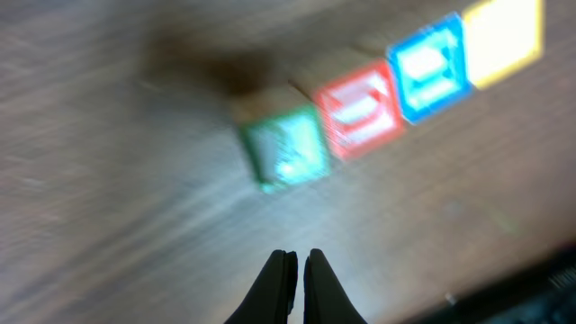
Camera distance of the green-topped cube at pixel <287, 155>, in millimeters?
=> 106 millimeters.
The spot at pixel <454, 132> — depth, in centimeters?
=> 16.4 centimeters.
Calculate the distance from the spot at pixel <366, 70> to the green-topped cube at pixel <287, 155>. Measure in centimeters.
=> 4.1 centimeters.
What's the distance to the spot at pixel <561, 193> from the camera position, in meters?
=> 0.218 meters.
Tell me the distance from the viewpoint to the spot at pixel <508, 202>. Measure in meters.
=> 0.207 meters.
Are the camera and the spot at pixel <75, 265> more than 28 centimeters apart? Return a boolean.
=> False
